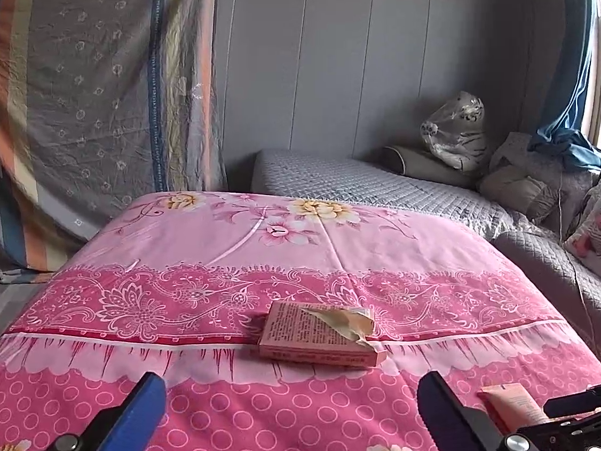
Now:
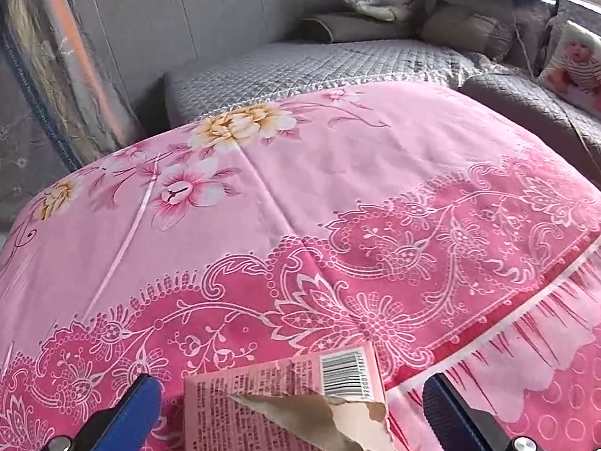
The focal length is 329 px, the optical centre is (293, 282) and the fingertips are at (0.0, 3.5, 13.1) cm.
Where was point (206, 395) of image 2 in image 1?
[285, 306]
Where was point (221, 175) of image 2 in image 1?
[307, 232]
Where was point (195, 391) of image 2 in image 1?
[278, 305]
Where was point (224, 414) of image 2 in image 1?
[294, 314]
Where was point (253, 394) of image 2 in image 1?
[312, 308]
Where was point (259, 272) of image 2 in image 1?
[321, 278]
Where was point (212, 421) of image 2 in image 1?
[286, 315]
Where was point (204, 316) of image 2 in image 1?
[286, 287]
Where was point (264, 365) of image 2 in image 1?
[318, 305]
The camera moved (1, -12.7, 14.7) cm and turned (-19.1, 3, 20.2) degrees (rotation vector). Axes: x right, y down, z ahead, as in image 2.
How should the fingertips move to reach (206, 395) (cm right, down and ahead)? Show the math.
In image 1: (285, 306)
Lens distortion: small
With the camera's turn undone = (285, 306) rotated by (19.1, -3, -20.2) degrees = (257, 201)
Parallax in y = 201 − 395 = -194 px
Pixels from centre = 201 − 282 = -81 px
Depth = (focal length × move down − pixels from centre × move ahead) / parallax = (329 × (-12.7) − (-81) × 14.7) / (-194) = (-4178.3 − (-1190.7)) / (-194) = -2987.6 / (-194) = 15.4 cm
Right of the camera ≈ -4.4 cm
Down from the camera ≈ 5.6 cm
Offset = (right, down, depth) − fingertips = (-4.4, 5.6, 15.4) − (0.0, 3.5, 13.1) = (-4.4, 2.1, 2.3) cm
Between the fingers? no
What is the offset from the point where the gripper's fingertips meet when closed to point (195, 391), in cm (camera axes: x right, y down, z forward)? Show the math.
In image 1: (278, 305)
Lens distortion: small
With the camera's turn undone = (278, 305) rotated by (19.1, -3, -20.2) degrees = (250, 203)
Parallax in y = 203 − 391 = -188 px
Pixels from centre = 203 − 282 = -79 px
Depth = (focal length × move down − pixels from centre × move ahead) / parallax = (329 × (-12.7) − (-79) × 14.7) / (-188) = (-4178.3 − (-1161.3)) / (-188) = -3017 / (-188) = 16.0 cm
Right of the camera ≈ -5.2 cm
Down from the camera ≈ 5.7 cm
Offset = (right, down, depth) − fingertips = (-5.2, 5.7, 16.0) − (0.0, 3.5, 13.1) = (-5.2, 2.2, 2.9) cm
Between the fingers? no
